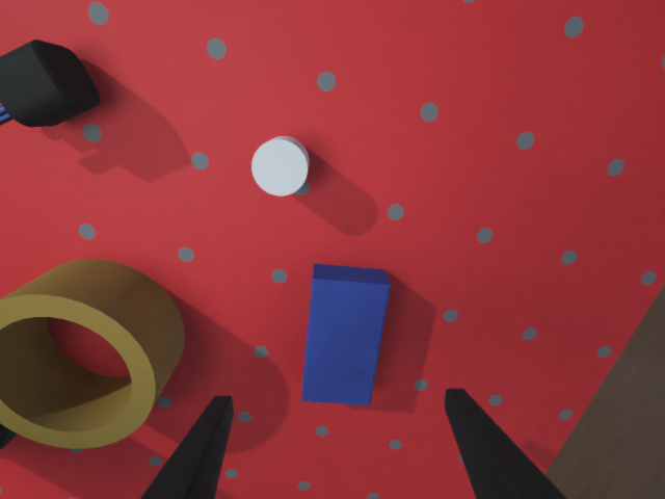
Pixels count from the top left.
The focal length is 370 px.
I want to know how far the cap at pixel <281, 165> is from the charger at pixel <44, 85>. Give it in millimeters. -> 109 mm
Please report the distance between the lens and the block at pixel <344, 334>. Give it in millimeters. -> 225 mm
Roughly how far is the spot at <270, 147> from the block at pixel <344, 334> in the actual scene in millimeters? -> 115 mm
